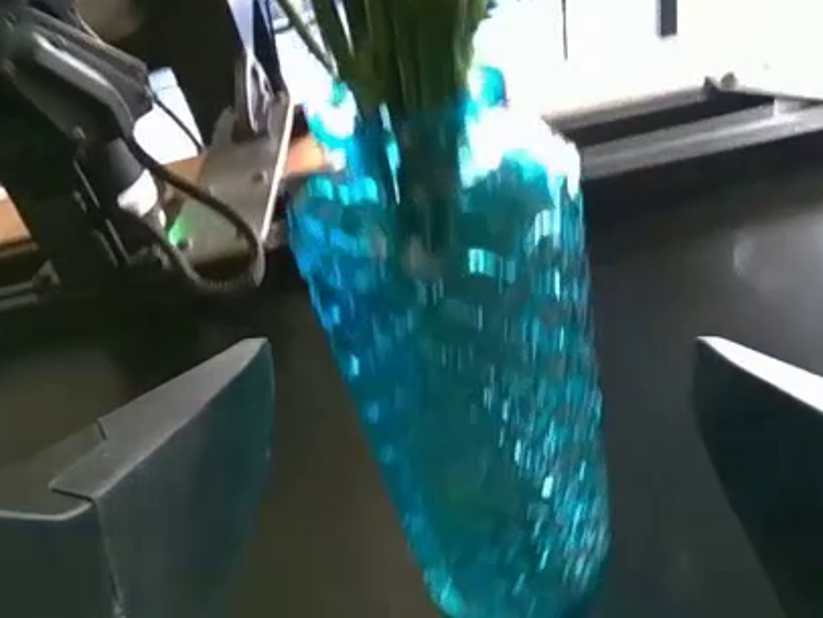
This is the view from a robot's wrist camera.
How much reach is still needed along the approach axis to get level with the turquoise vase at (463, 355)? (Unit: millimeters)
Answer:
10 mm
